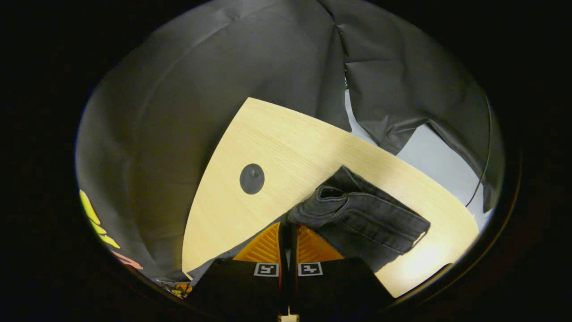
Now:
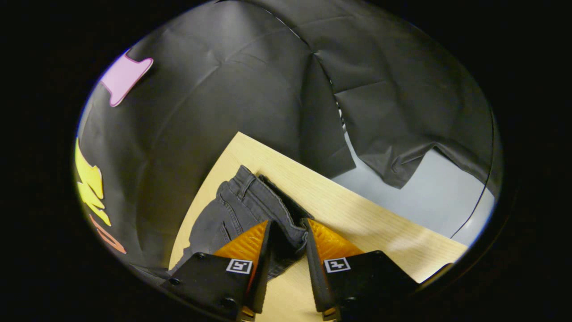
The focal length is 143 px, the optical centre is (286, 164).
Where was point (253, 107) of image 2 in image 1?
[270, 68]
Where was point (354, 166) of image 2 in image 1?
[350, 129]
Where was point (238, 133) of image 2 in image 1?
[249, 99]
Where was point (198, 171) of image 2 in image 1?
[198, 155]
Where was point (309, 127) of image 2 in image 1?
[320, 93]
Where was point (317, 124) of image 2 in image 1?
[326, 90]
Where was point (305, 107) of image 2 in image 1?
[321, 72]
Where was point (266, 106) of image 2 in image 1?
[285, 68]
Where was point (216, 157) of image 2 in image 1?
[221, 133]
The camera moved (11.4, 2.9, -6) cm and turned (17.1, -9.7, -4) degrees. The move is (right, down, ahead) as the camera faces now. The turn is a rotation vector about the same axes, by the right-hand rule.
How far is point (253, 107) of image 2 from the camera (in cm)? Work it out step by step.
In image 1: (270, 68)
Lens distortion: too large to triangulate
Depth by eye ≈ 34.9 cm
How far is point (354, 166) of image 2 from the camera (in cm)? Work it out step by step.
In image 1: (350, 129)
Lens distortion: too large to triangulate
Depth by eye ≈ 87.4 cm
